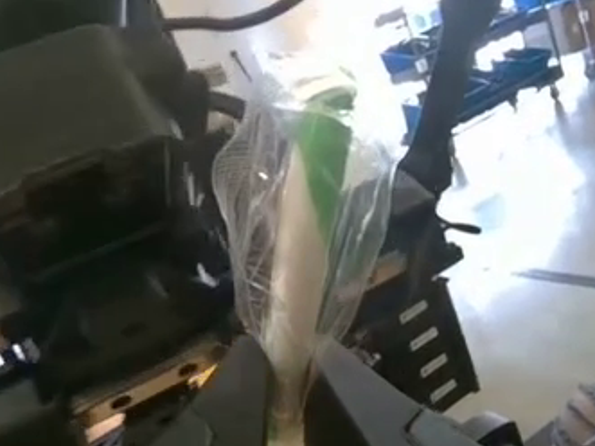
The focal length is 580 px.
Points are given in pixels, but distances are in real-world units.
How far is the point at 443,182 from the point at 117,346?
0.704 metres

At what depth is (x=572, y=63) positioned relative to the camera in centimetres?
543.0

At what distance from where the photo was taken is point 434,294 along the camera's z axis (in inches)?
31.59

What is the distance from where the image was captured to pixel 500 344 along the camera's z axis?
2.230 metres

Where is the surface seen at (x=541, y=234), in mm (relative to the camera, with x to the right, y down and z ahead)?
(1210, 64, 3042)

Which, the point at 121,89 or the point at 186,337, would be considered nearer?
the point at 121,89

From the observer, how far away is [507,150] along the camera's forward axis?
480.9 cm

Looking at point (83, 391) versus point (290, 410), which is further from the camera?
point (83, 391)

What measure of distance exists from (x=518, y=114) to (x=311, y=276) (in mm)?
6057

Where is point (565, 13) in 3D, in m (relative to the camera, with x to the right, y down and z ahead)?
(2.284, -1.794, 5.370)

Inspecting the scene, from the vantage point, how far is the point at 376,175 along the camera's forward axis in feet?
0.284

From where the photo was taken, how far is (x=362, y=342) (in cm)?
75.3

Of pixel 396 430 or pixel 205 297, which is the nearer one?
pixel 396 430

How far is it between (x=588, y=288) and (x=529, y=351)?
0.454 metres

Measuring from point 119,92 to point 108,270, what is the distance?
0.048m

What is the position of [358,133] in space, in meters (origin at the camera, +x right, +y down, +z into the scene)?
(0.008, -0.012, 0.083)

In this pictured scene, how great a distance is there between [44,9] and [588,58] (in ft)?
20.001

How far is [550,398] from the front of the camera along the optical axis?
1841mm

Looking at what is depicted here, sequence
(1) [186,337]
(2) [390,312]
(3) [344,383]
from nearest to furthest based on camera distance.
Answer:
(3) [344,383] → (1) [186,337] → (2) [390,312]

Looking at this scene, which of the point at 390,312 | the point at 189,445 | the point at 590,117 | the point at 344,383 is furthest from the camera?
the point at 590,117

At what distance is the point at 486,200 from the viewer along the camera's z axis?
385.3 centimetres

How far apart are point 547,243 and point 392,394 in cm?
307.8

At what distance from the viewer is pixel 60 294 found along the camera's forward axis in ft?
0.478
